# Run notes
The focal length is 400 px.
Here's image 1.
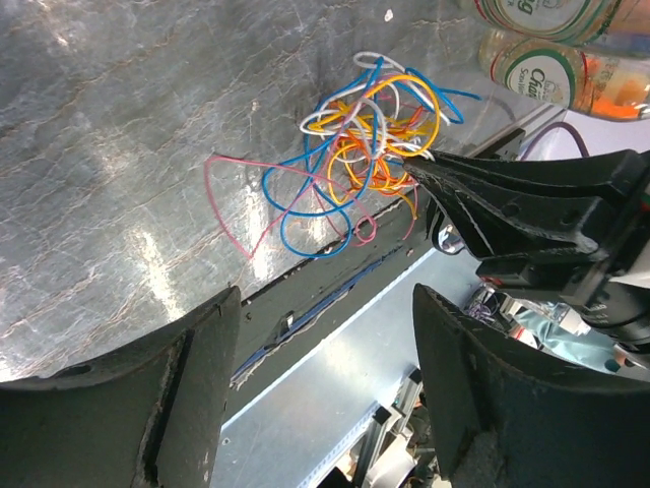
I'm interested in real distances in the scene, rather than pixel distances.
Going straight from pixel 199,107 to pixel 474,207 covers 15.3 cm.
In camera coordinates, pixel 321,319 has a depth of 34.9 cm.
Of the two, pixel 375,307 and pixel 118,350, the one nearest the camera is pixel 118,350.
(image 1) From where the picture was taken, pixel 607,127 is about 60.5 cm away.
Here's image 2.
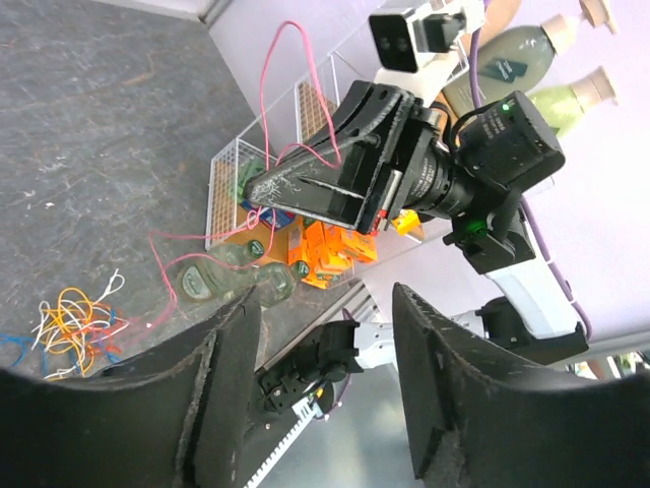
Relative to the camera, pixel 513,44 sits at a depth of 51.0 cm.
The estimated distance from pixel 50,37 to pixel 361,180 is 62.3 cm.
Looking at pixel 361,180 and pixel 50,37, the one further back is pixel 50,37.
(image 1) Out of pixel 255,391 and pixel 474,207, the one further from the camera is pixel 255,391.
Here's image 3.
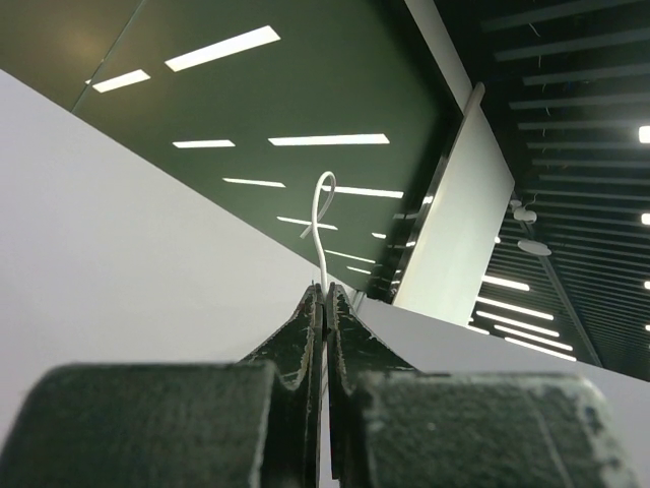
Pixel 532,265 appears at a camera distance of 334.3 cm.
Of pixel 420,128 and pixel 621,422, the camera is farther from pixel 420,128.
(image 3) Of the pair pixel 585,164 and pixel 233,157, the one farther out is pixel 585,164.
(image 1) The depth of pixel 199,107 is 16.4 cm.
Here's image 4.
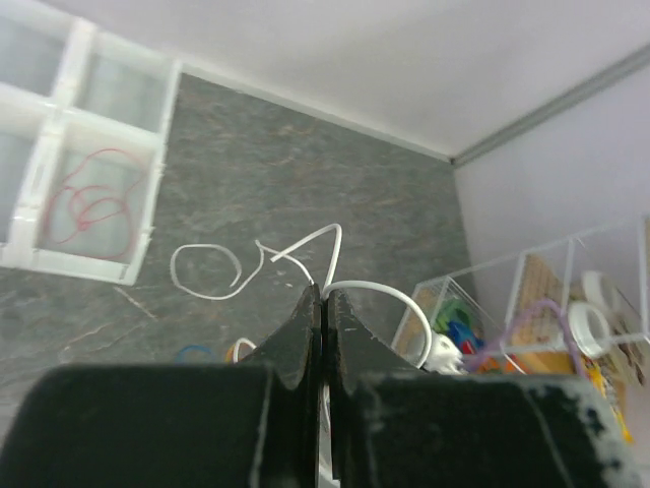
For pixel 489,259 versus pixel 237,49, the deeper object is pixel 489,259.
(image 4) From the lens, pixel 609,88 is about 78.6 cm away.
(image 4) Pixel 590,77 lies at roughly 79.9 cm from the camera.
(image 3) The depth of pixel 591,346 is 414.6 cm.
